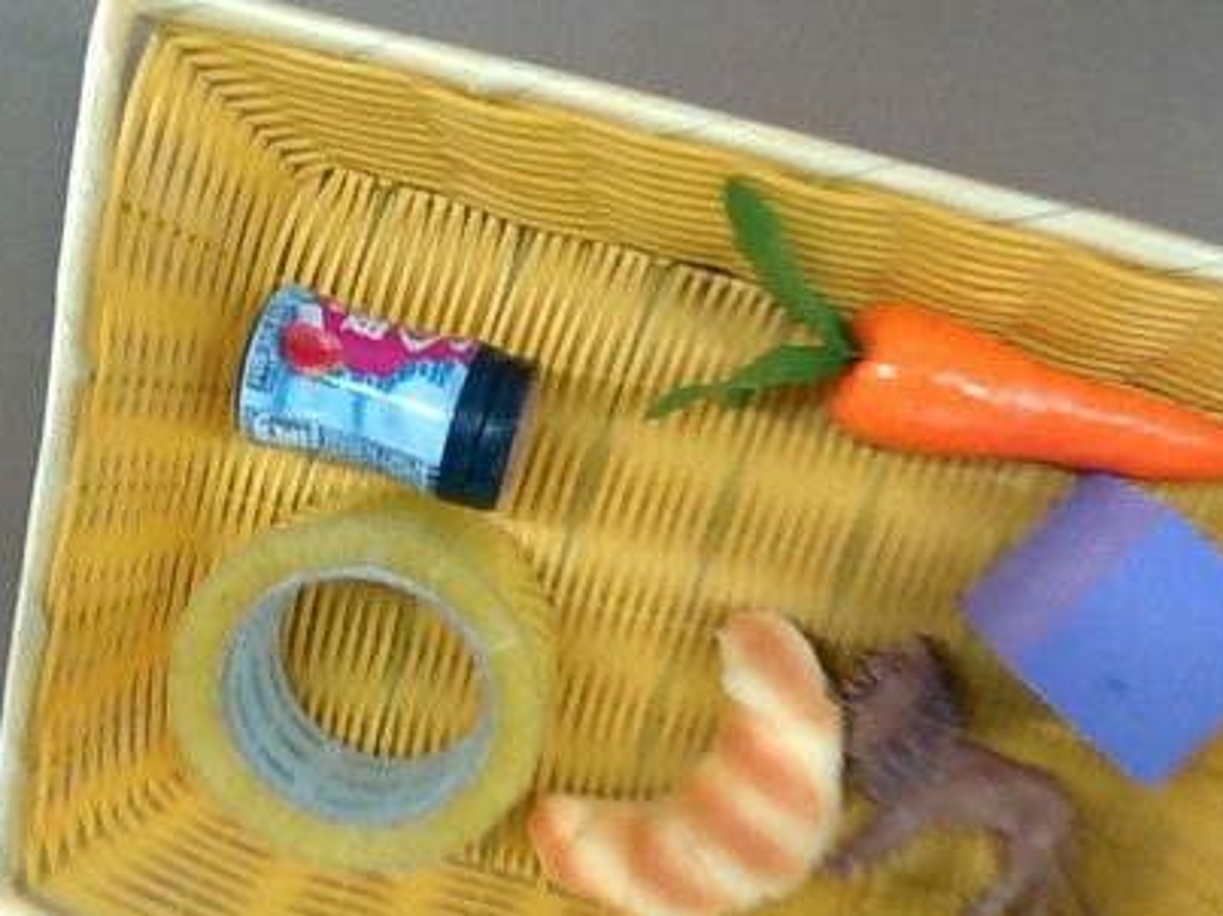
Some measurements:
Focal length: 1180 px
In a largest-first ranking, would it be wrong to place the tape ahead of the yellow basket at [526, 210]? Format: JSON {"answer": "yes"}
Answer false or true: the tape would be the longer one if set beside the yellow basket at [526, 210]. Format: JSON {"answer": "false"}
